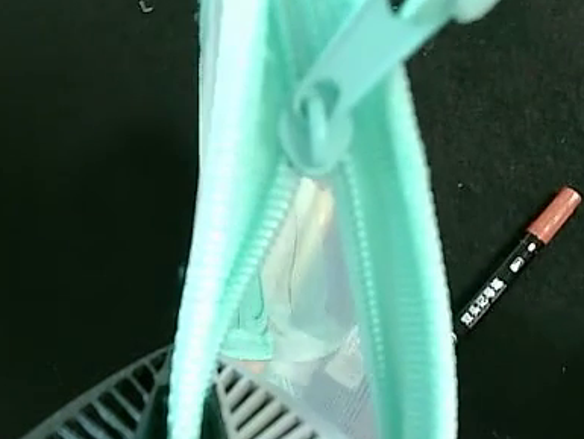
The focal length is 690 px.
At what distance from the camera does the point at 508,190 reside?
0.990 feet

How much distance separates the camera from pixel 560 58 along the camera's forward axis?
305 millimetres

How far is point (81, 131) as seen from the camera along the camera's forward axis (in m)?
0.327

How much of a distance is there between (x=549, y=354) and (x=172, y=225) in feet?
0.564

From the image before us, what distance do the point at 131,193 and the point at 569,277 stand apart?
0.640 ft

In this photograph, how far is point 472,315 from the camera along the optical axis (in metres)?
0.296

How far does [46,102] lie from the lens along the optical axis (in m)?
0.331

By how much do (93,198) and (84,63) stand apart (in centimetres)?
6.6

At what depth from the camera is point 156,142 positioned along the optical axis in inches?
12.68

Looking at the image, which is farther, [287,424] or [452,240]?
[452,240]

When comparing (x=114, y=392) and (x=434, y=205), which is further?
(x=434, y=205)

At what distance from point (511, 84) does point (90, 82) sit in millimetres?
191

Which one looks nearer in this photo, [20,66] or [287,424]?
[287,424]

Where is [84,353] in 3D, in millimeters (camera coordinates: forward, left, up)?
(316, 98, -63)

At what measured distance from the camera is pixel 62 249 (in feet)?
1.058

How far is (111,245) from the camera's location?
1.049ft

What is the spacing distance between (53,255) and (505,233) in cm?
20.5

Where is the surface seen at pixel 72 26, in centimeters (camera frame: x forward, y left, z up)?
(33.3, 10.7, 9.3)

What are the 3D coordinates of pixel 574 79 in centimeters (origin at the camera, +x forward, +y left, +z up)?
(30.3, -11.7, 5.8)

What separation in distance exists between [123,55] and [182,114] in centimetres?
4.2

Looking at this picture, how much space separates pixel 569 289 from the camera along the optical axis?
0.968 ft
